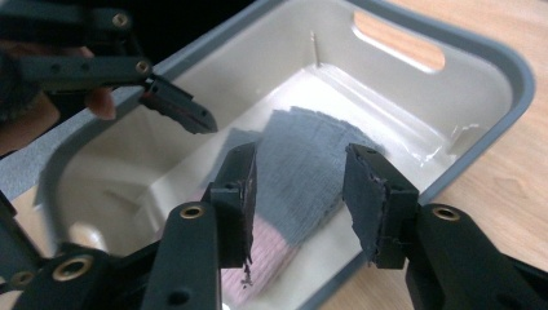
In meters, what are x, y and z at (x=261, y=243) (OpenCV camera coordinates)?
(-0.008, 0.063, 0.200)

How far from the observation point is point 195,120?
157 mm

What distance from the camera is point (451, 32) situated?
0.551 ft

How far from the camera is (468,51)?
0.545 feet

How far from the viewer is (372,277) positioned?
191 millimetres

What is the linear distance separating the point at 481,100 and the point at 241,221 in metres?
0.178

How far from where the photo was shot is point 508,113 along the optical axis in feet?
0.443

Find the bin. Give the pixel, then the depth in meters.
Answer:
(496, 71), 0.156 meters

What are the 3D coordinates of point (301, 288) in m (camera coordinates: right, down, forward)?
(0.020, 0.093, 0.194)

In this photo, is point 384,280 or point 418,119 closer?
point 384,280

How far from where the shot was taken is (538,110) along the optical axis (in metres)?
0.221

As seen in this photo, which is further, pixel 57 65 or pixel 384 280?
pixel 384 280

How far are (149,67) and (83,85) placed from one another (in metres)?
0.031

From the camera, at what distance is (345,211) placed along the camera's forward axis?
8.41 inches

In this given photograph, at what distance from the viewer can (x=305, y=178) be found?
218mm

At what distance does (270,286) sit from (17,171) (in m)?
1.370

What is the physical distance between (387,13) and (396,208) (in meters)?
0.174

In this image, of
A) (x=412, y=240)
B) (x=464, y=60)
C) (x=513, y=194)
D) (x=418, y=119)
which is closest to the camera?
(x=412, y=240)
